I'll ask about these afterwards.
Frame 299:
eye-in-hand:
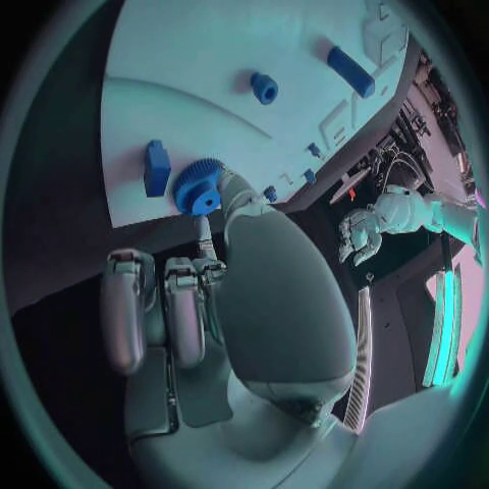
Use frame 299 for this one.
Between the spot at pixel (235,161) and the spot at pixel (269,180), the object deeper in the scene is the spot at pixel (269,180).
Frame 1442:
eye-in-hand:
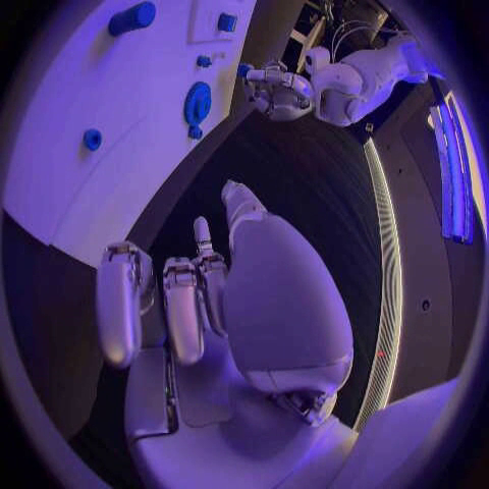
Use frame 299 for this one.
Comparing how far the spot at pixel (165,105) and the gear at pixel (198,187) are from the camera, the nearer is the spot at pixel (165,105).
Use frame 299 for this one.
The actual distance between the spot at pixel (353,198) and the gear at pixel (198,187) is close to 229.6 centimetres.
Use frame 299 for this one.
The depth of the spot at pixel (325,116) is 13.8 centimetres.
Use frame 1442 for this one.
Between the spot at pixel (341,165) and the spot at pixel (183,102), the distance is 148.8 centimetres.
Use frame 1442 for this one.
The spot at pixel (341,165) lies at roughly 106.0 centimetres from the camera.
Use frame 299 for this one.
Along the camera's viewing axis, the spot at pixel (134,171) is 8.3 centimetres out.
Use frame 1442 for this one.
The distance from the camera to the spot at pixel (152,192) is 20.2 centimetres.
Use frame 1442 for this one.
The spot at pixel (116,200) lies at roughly 13.5 centimetres from the camera.
